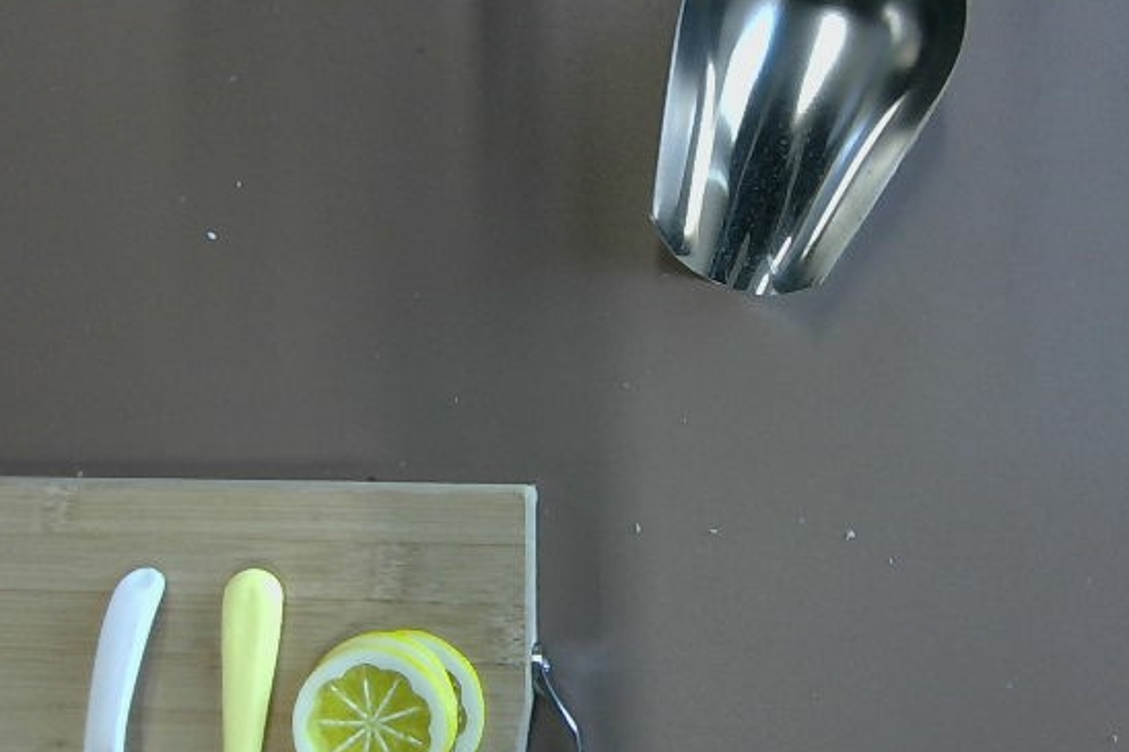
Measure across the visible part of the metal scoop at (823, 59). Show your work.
Physical span ≈ 9.3 cm
Opposite edges: (679, 28), (943, 86)
Span in pixels = √((943 - 679)² + (86 - 28)²) = 270 px
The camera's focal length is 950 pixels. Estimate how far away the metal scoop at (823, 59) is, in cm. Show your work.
Distance = focal length · physical span / span in pixels = 950 · 9.3 / 270 = 32.7 cm
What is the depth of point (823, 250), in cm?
34.1
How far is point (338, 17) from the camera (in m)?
0.38
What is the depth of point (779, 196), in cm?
34.4
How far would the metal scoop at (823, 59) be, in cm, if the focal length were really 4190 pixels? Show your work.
Distance = focal length · physical span / span in pixels = 4190 · 9.3 / 270 = 144.3 cm
